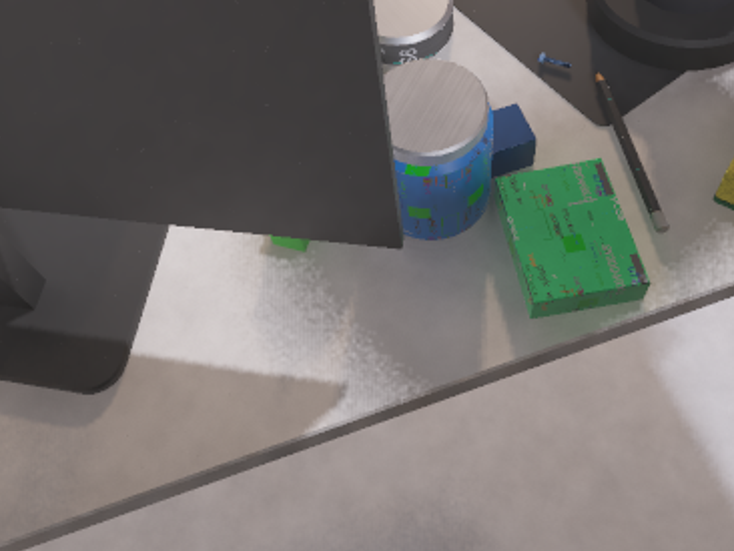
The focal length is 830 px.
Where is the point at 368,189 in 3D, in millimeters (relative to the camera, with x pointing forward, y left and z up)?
(425, 0, 44)

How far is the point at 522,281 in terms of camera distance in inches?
23.05

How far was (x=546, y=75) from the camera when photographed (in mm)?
672

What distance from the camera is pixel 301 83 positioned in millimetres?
351

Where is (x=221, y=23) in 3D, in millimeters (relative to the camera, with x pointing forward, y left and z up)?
(322, 58, 101)

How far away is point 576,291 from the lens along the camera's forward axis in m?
0.564

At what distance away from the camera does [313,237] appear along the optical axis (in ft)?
1.592

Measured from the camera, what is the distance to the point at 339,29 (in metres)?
0.316

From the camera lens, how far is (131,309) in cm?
60.8

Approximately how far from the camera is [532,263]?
575 mm
